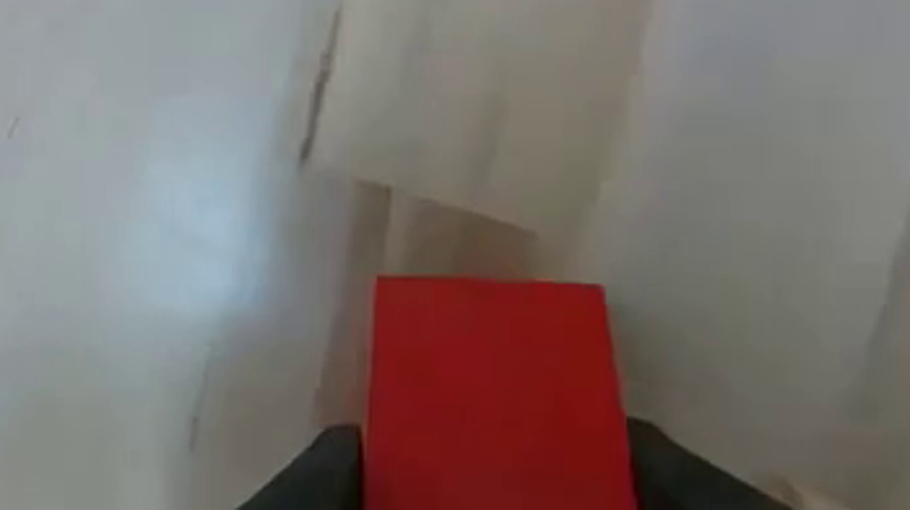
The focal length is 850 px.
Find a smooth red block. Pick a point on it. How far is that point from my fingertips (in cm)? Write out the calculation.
Where the fingertips would meet: pixel (483, 471), depth ≈ 11.0 cm
Smooth red block: pixel (497, 485), depth ≈ 9.2 cm
Forward = object depth - fingertip depth = 9.2 - 11.0 = -1.8 cm
Right of the fingertips ≈ 0.0 cm
Down from the fingertips ≈ -0.2 cm
Total distance = √(forward² + right² + down²) = √((-1.8)² + 0.0² + (-0.2)²) = 1.8 cm
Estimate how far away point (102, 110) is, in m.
0.109
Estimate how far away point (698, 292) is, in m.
0.117
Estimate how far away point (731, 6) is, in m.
0.114
